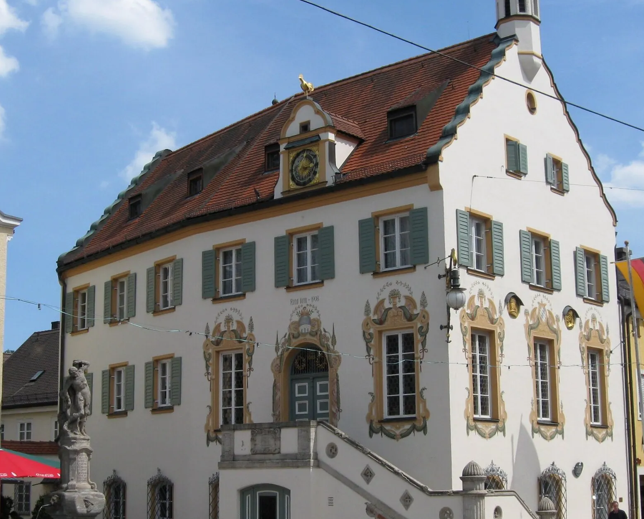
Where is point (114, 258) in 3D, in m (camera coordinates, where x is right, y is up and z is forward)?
(-6.65, 0.04, 33.35)

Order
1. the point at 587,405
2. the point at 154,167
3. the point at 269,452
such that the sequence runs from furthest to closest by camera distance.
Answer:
the point at 154,167
the point at 587,405
the point at 269,452

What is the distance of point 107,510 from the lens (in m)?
31.9

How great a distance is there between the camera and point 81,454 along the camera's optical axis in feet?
60.4

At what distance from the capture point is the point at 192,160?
36.4 m

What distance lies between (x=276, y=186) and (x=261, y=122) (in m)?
6.66

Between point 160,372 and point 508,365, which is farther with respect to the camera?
point 160,372

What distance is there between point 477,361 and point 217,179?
10911mm

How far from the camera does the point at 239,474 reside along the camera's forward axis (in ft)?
78.6

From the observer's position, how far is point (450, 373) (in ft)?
76.9

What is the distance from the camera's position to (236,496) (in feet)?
78.7

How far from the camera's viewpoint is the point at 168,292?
30.6m

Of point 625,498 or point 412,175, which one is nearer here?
point 412,175

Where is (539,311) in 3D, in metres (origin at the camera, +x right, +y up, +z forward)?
(5.55, -1.33, 26.94)

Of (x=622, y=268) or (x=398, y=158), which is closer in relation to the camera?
(x=398, y=158)

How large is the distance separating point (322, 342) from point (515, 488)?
5.75 metres

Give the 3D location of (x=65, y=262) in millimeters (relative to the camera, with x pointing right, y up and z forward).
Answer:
(-8768, -112, 35587)

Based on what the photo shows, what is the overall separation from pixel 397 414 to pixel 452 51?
10.8 metres

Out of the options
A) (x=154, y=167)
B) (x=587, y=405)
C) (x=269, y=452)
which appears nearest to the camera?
(x=269, y=452)

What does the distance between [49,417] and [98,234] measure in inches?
364

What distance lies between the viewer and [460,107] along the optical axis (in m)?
25.5

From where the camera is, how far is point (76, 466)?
18305mm

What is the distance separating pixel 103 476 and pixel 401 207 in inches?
546
